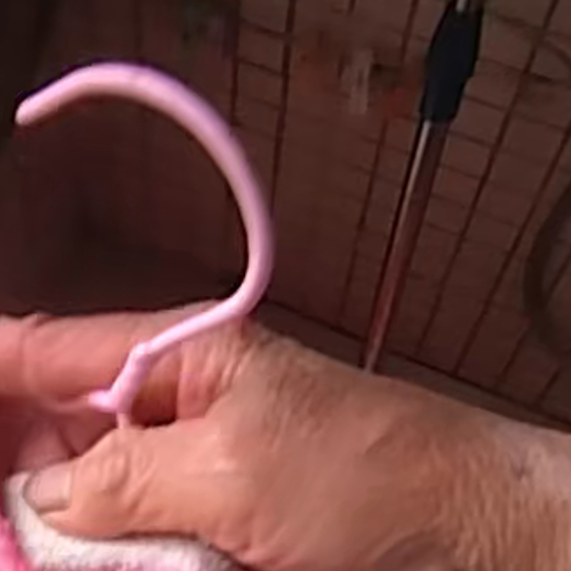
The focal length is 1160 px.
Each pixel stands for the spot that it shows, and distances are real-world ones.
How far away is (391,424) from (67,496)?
75 mm

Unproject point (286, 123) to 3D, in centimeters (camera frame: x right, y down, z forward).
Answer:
(0.0, -15.5, 111.9)

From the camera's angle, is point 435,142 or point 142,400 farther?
point 435,142

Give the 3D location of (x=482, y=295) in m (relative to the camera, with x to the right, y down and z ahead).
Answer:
(0.209, 0.011, 1.263)

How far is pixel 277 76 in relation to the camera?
1072 millimetres

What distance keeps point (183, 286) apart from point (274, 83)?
419mm

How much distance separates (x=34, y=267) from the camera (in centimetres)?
140.9

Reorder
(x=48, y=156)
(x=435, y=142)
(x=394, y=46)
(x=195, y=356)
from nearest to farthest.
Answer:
1. (x=195, y=356)
2. (x=435, y=142)
3. (x=394, y=46)
4. (x=48, y=156)

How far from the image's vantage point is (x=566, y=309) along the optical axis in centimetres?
122.4

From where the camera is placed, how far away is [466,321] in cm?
132.5

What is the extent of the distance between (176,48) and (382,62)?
194 millimetres

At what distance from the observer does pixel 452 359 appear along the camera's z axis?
4.561ft

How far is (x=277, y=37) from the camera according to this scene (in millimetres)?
1036

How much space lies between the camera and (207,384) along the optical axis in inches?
9.91

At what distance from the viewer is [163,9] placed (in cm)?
105.2

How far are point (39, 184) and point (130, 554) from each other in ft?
3.766

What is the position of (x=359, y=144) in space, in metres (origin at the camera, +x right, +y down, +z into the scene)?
(0.069, -0.133, 1.116)

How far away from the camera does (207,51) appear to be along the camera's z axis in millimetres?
1047

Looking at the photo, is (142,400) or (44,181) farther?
(44,181)

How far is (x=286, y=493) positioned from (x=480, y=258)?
1.001m

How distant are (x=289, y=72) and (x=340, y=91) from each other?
0.049m

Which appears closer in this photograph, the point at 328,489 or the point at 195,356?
the point at 328,489

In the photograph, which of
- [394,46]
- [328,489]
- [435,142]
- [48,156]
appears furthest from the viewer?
[48,156]
